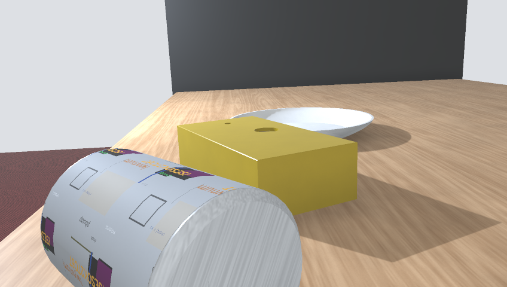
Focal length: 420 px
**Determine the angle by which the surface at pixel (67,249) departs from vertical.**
approximately 10°

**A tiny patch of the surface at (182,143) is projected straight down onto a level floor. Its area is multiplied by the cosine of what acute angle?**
approximately 90°

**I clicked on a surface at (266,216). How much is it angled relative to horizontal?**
approximately 90°

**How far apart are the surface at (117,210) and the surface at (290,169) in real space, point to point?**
approximately 6.5 inches

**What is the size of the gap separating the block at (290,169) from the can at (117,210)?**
approximately 2.6 inches

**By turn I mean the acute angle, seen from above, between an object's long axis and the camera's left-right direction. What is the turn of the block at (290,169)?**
approximately 62°

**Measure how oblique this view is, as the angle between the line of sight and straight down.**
approximately 77°

